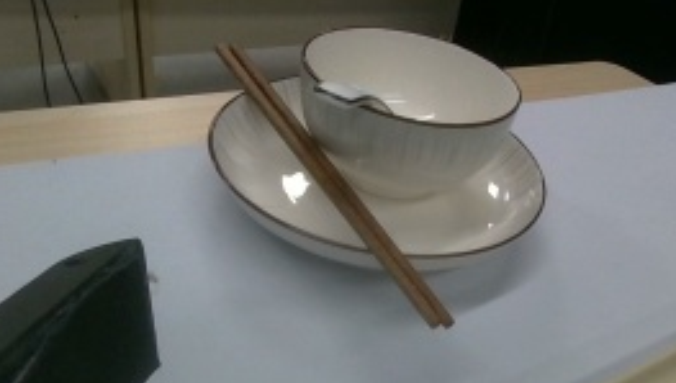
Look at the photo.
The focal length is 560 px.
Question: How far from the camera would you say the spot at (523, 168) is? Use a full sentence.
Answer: In this image, the depth of the spot at (523, 168) is roughly 31.1 cm.

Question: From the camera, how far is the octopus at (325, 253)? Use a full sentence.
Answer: I can't see the octopus here.

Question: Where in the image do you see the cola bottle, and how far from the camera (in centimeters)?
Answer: I can't tell, because I don't see any cola bottle.

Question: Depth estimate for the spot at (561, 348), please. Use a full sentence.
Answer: The spot at (561, 348) sits 24.3 cm from the camera.

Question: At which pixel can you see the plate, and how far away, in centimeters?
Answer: (492, 201), 30.5 cm

